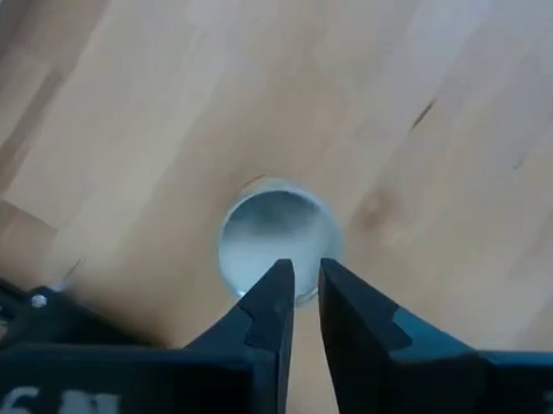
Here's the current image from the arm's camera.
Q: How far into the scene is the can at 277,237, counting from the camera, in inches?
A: Seen from the camera, the can at 277,237 lies at a depth of 7.9 in.
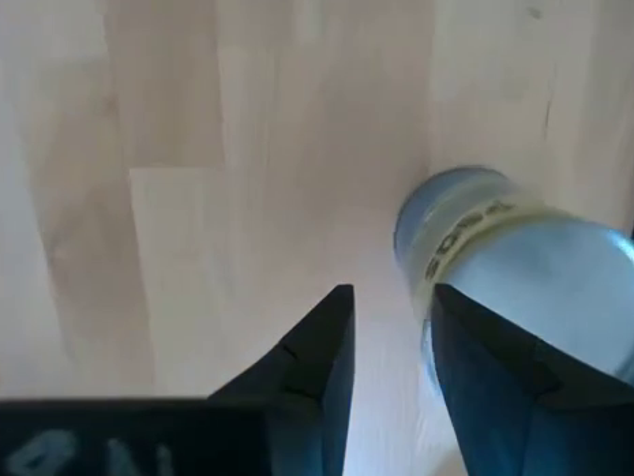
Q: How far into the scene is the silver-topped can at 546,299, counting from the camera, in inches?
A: Seen from the camera, the silver-topped can at 546,299 lies at a depth of 4.8 in.
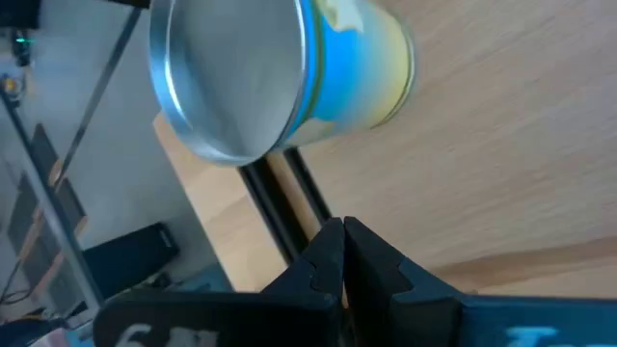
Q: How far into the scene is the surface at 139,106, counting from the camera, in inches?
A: Seen from the camera, the surface at 139,106 lies at a depth of 78.4 in.
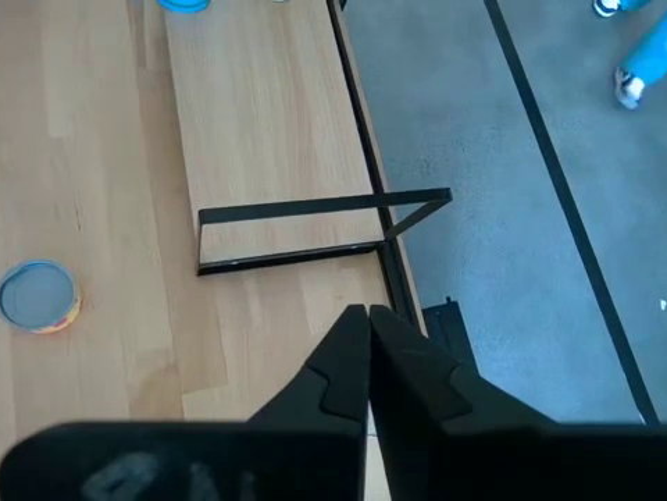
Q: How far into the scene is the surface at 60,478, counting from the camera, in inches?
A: Seen from the camera, the surface at 60,478 lies at a depth of 1.3 in.
